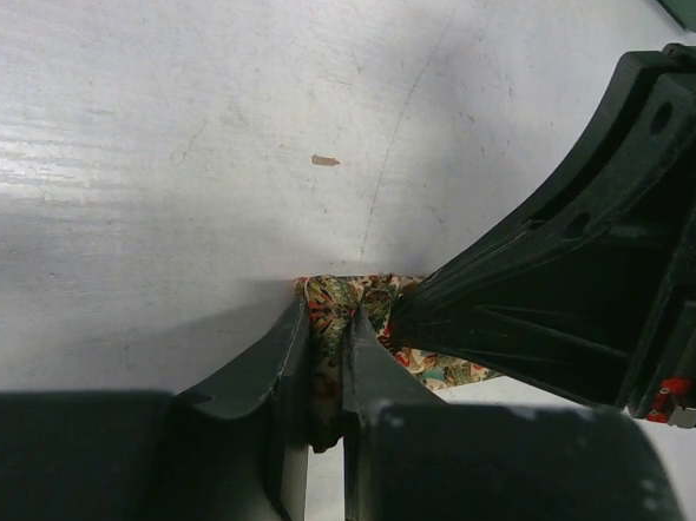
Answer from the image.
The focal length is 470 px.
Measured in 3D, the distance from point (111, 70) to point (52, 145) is 2.7cm.
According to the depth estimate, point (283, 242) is 16.2cm from the camera.
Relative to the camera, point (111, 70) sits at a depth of 12.6cm.
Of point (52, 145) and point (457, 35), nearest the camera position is point (52, 145).
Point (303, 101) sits 16.5cm from the camera.
